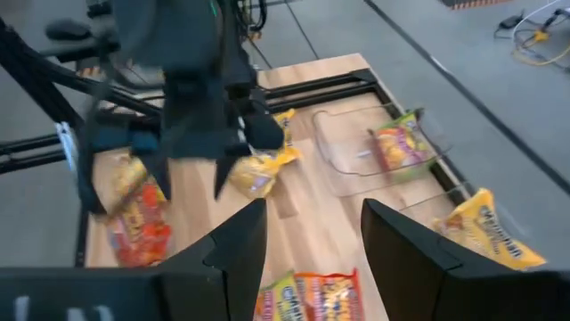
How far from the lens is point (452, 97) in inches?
76.56

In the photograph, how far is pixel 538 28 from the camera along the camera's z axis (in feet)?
7.642

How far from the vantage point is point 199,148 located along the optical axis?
267 millimetres

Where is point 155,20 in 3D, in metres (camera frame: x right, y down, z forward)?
(-0.086, -0.091, 0.183)

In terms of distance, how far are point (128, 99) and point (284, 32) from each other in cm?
205.5

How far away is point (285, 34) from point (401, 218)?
2.540 m

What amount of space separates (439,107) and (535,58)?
106.6 centimetres

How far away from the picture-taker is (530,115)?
6.058 feet

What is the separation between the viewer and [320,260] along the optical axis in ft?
1.747

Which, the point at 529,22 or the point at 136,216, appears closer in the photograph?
the point at 136,216

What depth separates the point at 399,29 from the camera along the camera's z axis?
2.433 m

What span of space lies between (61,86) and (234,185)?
41.2 centimetres

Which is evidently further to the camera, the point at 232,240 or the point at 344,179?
the point at 344,179

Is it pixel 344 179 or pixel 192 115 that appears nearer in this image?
pixel 192 115

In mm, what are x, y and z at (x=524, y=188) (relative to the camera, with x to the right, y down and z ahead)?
(1270, 142, 1532)

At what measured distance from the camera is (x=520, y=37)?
2.333 meters

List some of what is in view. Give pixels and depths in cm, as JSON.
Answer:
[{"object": "yellow packet", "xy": [258, 174], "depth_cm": 58.6}]

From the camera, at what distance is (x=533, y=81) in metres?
2.037
